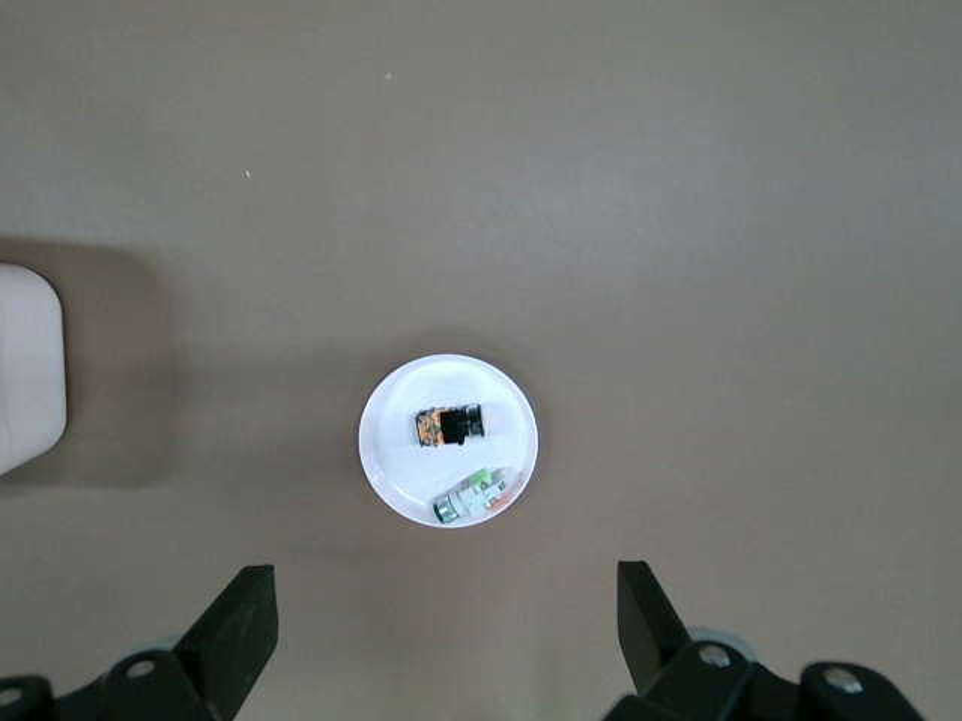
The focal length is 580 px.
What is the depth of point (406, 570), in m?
0.638
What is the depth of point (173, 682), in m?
0.099
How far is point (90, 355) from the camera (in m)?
0.599
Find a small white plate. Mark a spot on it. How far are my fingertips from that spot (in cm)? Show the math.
Where the fingertips would meet: pixel (445, 574), depth: about 16.4 cm
Small white plate: pixel (409, 473), depth: about 61.6 cm
Forward = object depth - fingertip depth = 61.6 - 16.4 = 45.2 cm
Right of the fingertips: about -6.8 cm
Down from the fingertips: about 5.8 cm
Total distance = sqrt(forward^2 + right^2 + down^2) = sqrt(45.2^2 + (-6.8)^2 + 5.8^2) = 46.1 cm
